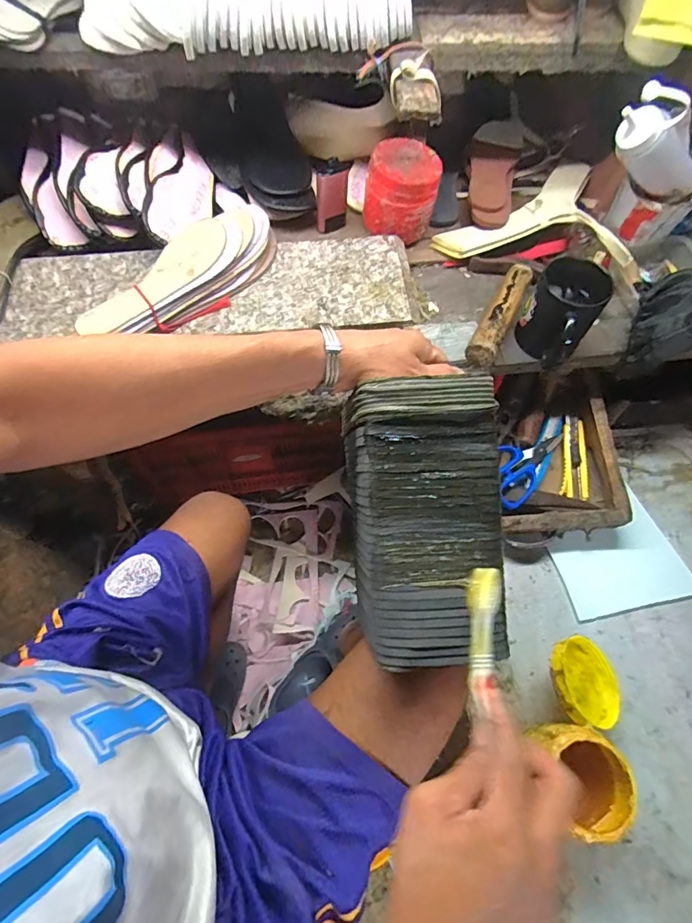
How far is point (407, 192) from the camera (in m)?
0.599
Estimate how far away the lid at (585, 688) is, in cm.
50.7
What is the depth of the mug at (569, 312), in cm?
56.1
